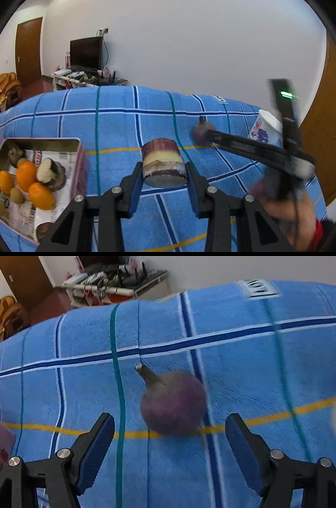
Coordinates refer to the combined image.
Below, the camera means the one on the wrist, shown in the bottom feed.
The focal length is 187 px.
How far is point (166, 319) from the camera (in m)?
0.172
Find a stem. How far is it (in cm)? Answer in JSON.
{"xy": [148, 375], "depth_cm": 13.4}
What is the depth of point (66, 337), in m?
0.193
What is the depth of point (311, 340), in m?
0.139
